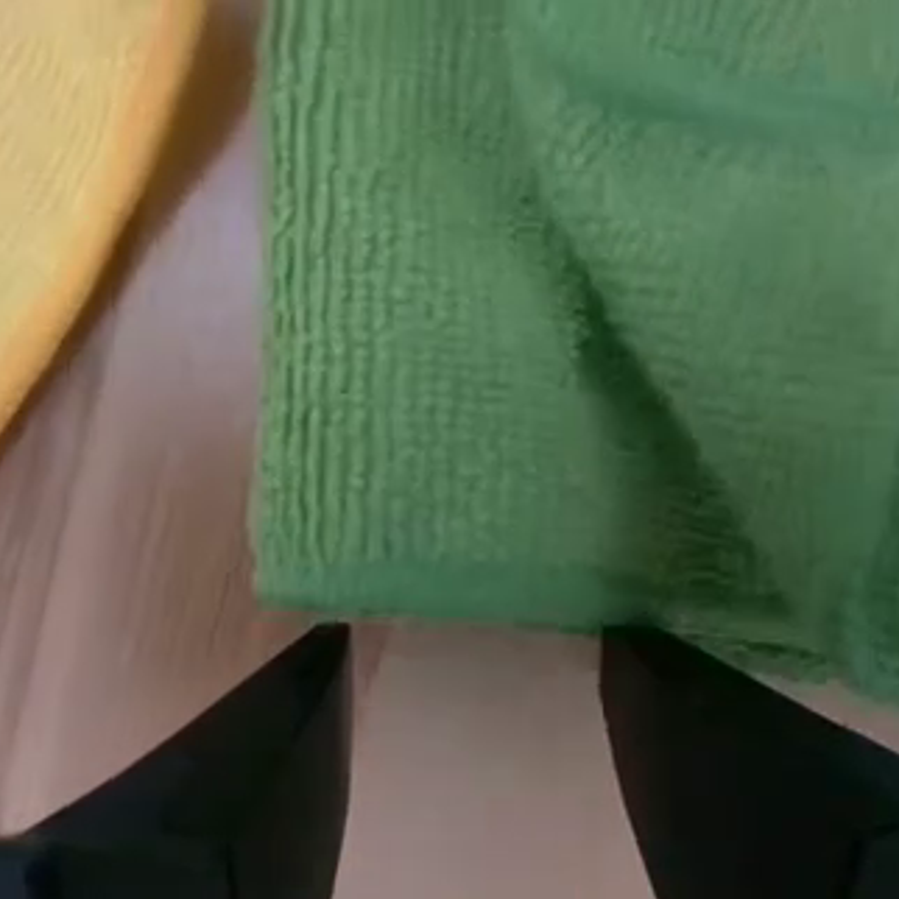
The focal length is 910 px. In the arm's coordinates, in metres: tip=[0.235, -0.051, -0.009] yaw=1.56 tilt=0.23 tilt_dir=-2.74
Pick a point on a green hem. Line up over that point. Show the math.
Green hem: pixel (607, 596)
Going straight down, the gripper lands at: (472, 645)
Gap right in the image ≈ 0.015 m
Gap up in the image ≈ 0.009 m
Image right, in the arm's axes = (cos(yaw), sin(yaw)) = (cos(1.56), sin(1.56)) = (0.011, 1.000)
Image up, in the arm's axes = (-sin(yaw), cos(yaw)) = (-1.000, 0.011)
Move = gap right * image right + gap up * image up = 0.015 * (0.011, 1.000) + 0.009 * (-1.000, 0.011) = (-0.009, 0.015) m
Goal = tip + move = (0.235, -0.051) + (-0.009, 0.015) = (0.226, -0.036) m
Length of the move = sqrt((-0.009)^2 + 0.015^2) = 0.017 m
Lined up to begin with (within 0.02 m)? 0.017 < 0.02, so yes
